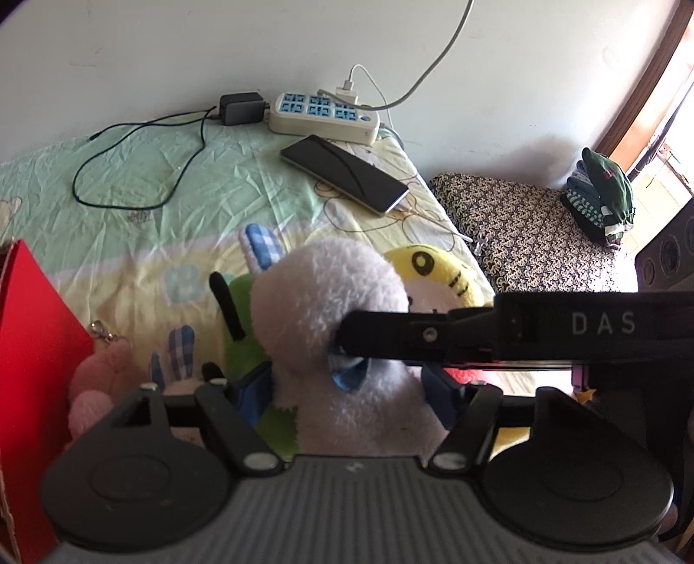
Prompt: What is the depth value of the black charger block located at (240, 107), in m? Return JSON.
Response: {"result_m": 0.400}

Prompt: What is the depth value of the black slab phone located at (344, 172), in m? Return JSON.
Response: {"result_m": 0.388}

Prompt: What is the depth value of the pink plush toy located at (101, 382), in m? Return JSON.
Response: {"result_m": 0.137}

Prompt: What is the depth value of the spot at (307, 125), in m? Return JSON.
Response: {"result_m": 0.418}

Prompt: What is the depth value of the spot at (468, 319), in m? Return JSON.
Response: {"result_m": 0.099}

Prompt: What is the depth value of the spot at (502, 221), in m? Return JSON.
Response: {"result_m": 0.663}

